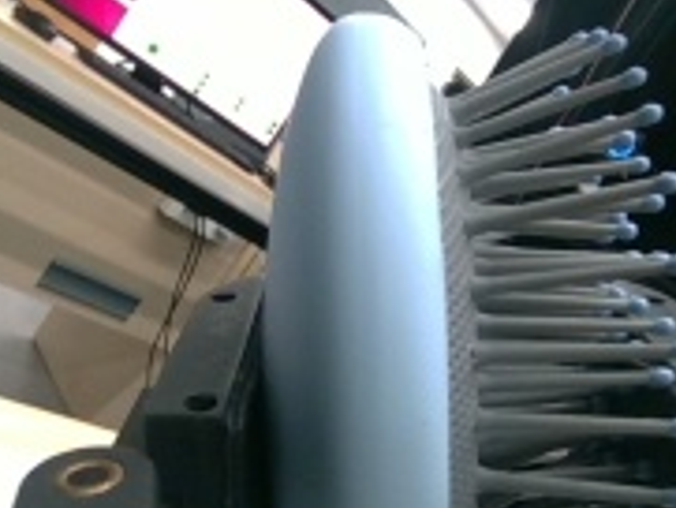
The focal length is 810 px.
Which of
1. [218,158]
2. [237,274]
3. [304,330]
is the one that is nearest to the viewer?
[304,330]

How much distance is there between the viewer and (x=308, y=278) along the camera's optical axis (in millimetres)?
79

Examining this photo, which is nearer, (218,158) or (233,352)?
(233,352)

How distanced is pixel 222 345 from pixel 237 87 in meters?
1.90

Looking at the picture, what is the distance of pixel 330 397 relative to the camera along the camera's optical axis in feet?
0.24

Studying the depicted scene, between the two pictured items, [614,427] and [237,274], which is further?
[237,274]

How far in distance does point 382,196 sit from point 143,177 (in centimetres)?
115.8

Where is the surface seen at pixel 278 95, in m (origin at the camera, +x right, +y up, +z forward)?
(-0.143, 0.381, 1.981)

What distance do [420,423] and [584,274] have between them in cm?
3.1

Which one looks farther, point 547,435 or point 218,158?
point 218,158

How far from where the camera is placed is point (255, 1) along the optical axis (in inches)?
73.13

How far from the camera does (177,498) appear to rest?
0.08 metres

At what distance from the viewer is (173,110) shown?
178.3 centimetres

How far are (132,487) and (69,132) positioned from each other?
1118mm

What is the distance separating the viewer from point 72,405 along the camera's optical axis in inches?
77.63

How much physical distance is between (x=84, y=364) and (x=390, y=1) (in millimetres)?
3956

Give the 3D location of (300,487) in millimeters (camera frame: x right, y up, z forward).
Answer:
(-4, -22, 77)

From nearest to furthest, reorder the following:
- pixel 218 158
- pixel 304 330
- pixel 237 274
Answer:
pixel 304 330 < pixel 218 158 < pixel 237 274

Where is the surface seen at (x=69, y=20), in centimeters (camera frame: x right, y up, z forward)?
(-55.6, 48.2, 170.8)

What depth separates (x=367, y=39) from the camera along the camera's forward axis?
0.297 feet

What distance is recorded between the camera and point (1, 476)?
0.42m

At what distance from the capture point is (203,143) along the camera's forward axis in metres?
1.73

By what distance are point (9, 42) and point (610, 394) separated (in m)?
1.40
